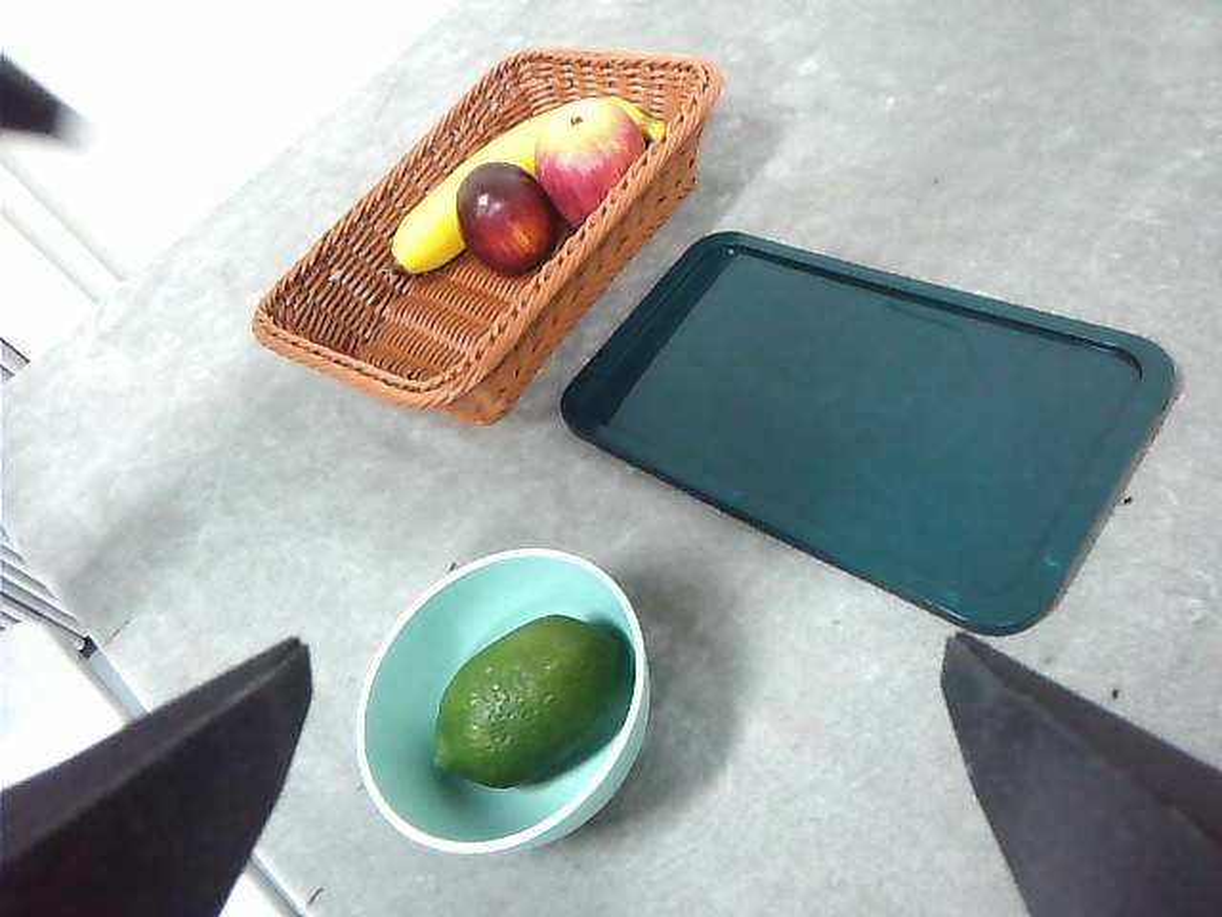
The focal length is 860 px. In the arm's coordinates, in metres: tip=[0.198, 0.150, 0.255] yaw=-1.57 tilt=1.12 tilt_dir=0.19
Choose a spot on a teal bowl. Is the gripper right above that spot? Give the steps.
Teal bowl: pixel (411, 805)
Where the gripper would land: below the image
Error right in the image ≈ -0.152 m
Error up in the image ≈ 0.056 m
Image right, in the arm's axes = (cos(yaw), sin(yaw)) = (cos(-1.57), sin(-1.57)) = (0.001, -1.000)
Image up, in the arm's axes = (-sin(yaw), cos(yaw)) = (1.000, 0.001)
Move = error right · image right + error up · image up = -0.152 · (0.001, -1.000) + 0.056 · (1.000, 0.001) = (0.056, 0.152) m
New position = tip + move = (0.198, 0.150) + (0.056, 0.152) = (0.254, 0.302) m
Distance to move = √(0.056² + 0.152²) = 0.162 m
Lined up (within 0.02 m)? 0.162 ≥ 0.02, so no
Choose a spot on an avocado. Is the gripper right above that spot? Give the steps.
Avocado: pixel (537, 698)
Where the gripper would land: below the image
Error right in the image ≈ -0.102 m
Error up in the image ≈ 0.091 m
Image right, in the arm's axes = (cos(yaw), sin(yaw)) = (cos(-1.57), sin(-1.57)) = (0.001, -1.000)
Image up, in the arm's axes = (-sin(yaw), cos(yaw)) = (1.000, 0.001)
Move = error right · image right + error up · image up = -0.102 · (0.001, -1.000) + 0.091 · (1.000, 0.001) = (0.091, 0.102) m
New position = tip + move = (0.198, 0.150) + (0.091, 0.102) = (0.289, 0.252) m
Distance to move = √(0.091² + 0.102²) = 0.137 m
Lined up (within 0.02 m)? 0.137 ≥ 0.02, so no
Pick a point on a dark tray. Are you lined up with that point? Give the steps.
Dark tray: pixel (888, 409)
Where the gripper would land: below the image
Error right in the image ≈ 0.054 m
Error up in the image ≈ 0.233 m
Image right, in the arm's axes = (cos(yaw), sin(yaw)) = (cos(-1.57), sin(-1.57)) = (0.001, -1.000)
Image up, in the arm's axes = (-sin(yaw), cos(yaw)) = (1.000, 0.001)
Move = error right · image right + error up · image up = 0.054 · (0.001, -1.000) + 0.233 · (1.000, 0.001) = (0.233, -0.054) m
New position = tip + move = (0.198, 0.150) + (0.233, -0.054) = (0.431, 0.096) m
Distance to move = √(0.233² + (-0.054)²) = 0.239 m
Lined up (within 0.02 m)? 0.239 ≥ 0.02, so no
